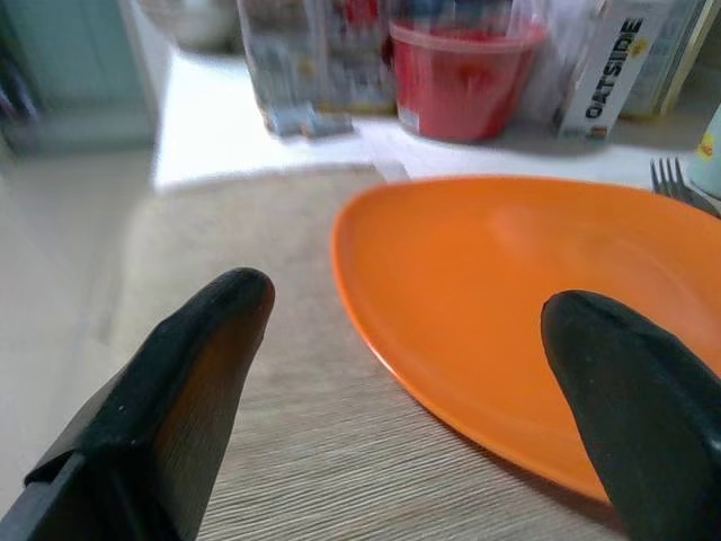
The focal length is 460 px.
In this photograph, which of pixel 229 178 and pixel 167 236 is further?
pixel 229 178

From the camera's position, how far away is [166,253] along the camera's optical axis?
252 millimetres

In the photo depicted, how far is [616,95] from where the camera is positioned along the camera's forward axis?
0.38 m

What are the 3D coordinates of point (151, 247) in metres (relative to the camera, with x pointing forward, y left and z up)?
(0.255, 0.118, 0.013)

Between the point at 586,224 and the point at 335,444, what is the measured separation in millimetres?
213

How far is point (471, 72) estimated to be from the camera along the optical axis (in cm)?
34.8

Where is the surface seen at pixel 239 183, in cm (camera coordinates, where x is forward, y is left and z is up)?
(31.3, 8.4, 6.0)

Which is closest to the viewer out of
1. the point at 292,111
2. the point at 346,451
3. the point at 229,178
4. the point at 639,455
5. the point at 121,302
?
the point at 639,455

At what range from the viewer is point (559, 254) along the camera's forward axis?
10.35 inches

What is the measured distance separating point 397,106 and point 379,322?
27.4cm

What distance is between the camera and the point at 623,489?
0.244 feet

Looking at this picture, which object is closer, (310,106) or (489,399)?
(489,399)

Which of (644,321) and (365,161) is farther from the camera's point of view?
(365,161)

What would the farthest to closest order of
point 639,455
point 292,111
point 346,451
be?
point 292,111 > point 346,451 > point 639,455

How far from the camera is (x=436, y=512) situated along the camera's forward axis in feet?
0.49

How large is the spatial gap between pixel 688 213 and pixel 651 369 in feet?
0.87

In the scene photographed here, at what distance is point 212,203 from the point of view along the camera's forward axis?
293mm

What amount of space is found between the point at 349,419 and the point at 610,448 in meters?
0.11

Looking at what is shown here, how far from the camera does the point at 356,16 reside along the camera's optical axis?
380 mm

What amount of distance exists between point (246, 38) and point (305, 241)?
0.759 feet

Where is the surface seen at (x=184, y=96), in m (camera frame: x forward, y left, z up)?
(0.451, 0.177, 0.174)

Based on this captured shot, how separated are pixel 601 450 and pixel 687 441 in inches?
0.88

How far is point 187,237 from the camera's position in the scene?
26.4cm
